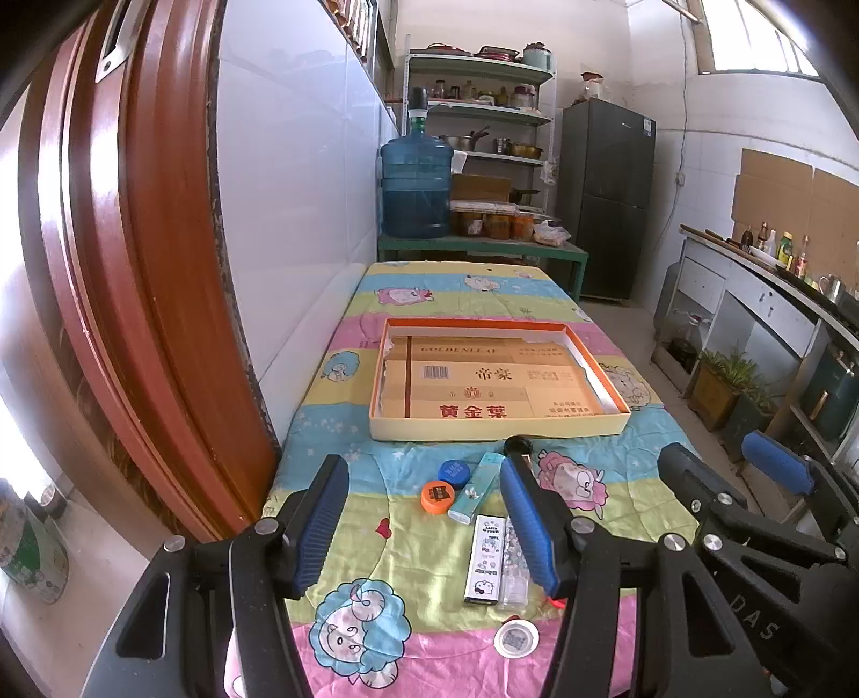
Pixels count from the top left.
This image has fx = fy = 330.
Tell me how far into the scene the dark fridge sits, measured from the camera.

58.4 in

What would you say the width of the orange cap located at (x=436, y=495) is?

1.2 in

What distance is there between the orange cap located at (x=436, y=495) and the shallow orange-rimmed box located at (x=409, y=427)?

3.1 in

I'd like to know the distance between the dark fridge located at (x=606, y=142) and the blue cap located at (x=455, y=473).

90.3 in

